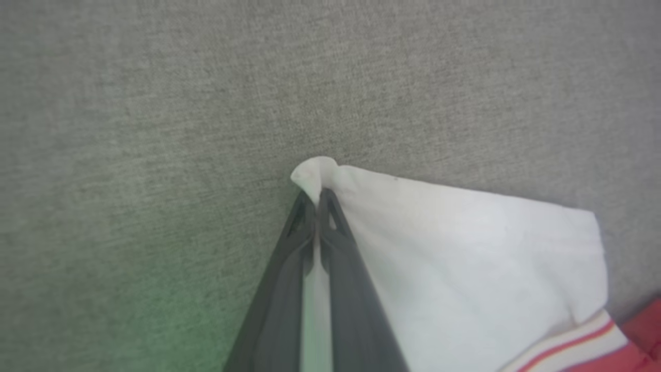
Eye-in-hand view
Point (528, 149): how much farther than point (140, 138) in cm? Just the number.
2.3
Tell me how far it is between point (213, 249) and point (140, 138). Report lengths in cm. Just the number.
4.0
What's the camera's distance to point (376, 119) in cm? Just the number.
8.8
